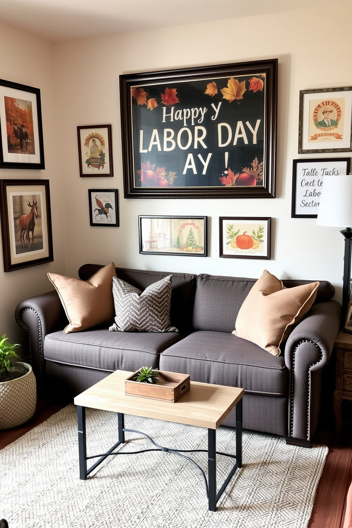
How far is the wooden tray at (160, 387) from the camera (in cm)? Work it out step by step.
Edges: (125, 379), (189, 390)
True size ≈ 31.3 cm
Apparent size = √((189 - 125)² + (390 - 379)²) = 65 px
Focal length ≈ 470 px
Depth = focal length · true size / apparent size = 470 · 31.3 / 65 = 226.3 cm
